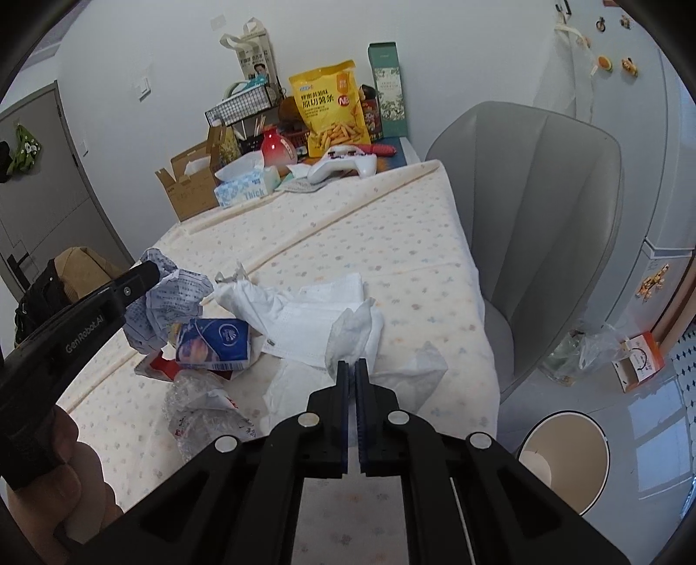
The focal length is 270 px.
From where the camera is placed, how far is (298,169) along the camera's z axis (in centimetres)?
59.5

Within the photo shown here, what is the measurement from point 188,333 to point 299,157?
74.6 cm

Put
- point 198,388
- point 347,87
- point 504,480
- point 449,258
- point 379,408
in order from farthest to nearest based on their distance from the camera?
point 347,87 > point 449,258 > point 198,388 > point 379,408 > point 504,480

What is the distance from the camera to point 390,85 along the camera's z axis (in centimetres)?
65.2

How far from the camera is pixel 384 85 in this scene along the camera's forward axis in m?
0.66

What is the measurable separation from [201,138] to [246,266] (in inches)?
38.05

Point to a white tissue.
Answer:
(357, 330)

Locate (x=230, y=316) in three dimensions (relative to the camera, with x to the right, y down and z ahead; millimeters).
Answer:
(-137, 22, 293)

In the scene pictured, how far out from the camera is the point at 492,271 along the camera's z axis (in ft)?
1.87

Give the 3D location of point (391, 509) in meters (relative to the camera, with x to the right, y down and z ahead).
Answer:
(0.028, 0.135, 0.130)

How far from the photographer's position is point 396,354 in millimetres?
215

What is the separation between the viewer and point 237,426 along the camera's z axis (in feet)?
0.56

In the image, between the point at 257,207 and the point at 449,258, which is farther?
the point at 257,207

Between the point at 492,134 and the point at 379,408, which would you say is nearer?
the point at 379,408

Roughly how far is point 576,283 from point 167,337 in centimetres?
49.8

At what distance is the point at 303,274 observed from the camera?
0.32 metres

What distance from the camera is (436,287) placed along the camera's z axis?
25.9 cm

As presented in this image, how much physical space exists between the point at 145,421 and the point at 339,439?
0.879ft
